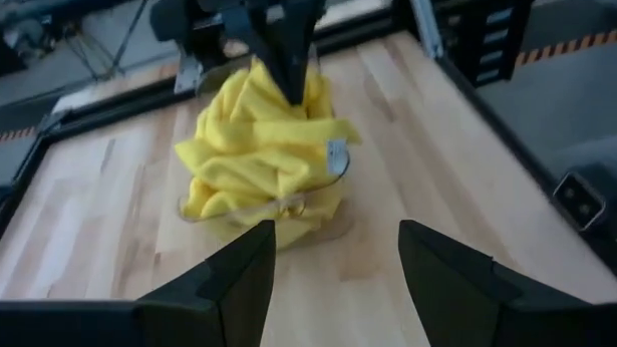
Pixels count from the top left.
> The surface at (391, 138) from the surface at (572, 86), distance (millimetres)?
The estimated distance from the surface at (572, 86) to the surface at (391, 138) is 1638 mm.
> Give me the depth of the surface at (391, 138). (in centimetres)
Looking through the camera, the surface at (391, 138) is about 43.4 cm away.
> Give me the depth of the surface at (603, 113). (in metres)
The camera is separated from the surface at (603, 113) by 1.409 m.
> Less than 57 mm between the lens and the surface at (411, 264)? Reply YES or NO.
NO
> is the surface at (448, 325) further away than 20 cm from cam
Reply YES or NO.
NO
